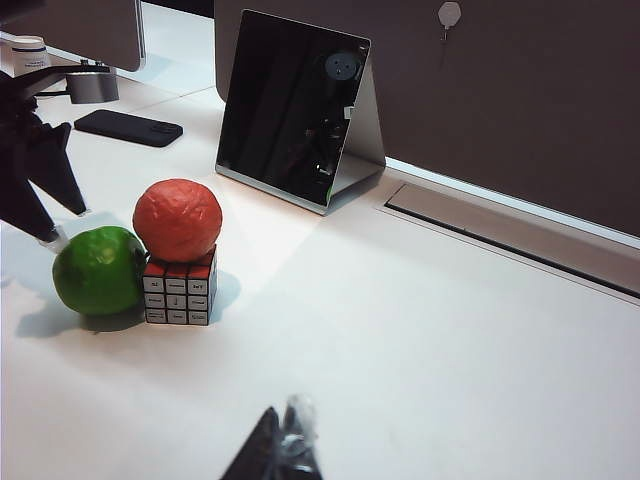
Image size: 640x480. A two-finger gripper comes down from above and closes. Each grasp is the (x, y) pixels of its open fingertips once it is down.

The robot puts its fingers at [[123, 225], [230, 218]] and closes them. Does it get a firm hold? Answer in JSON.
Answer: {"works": true}

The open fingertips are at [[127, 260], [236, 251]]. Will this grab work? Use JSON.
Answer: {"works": false, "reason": "misses"}

